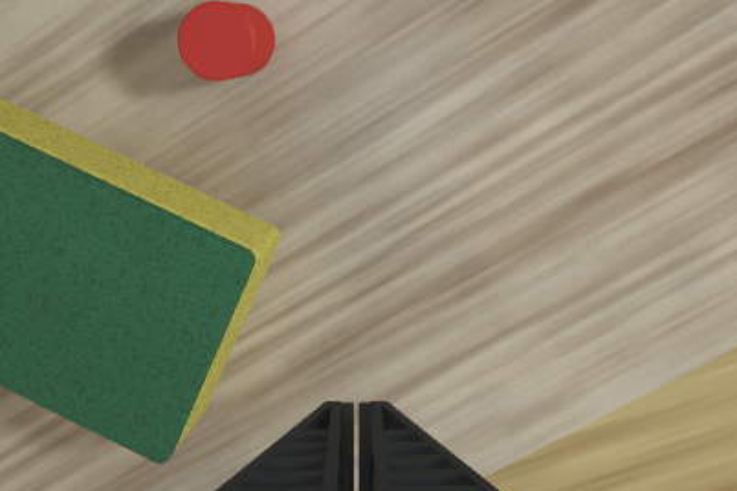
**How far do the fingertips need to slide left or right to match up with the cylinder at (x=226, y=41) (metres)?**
0.038 metres to the left.

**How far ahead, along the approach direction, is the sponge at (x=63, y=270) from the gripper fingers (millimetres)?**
130 millimetres.

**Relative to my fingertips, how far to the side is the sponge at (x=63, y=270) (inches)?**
3.4 inches to the left.

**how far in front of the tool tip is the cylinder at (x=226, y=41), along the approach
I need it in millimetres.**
133 millimetres.

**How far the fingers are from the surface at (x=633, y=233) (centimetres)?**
16.5 centimetres.

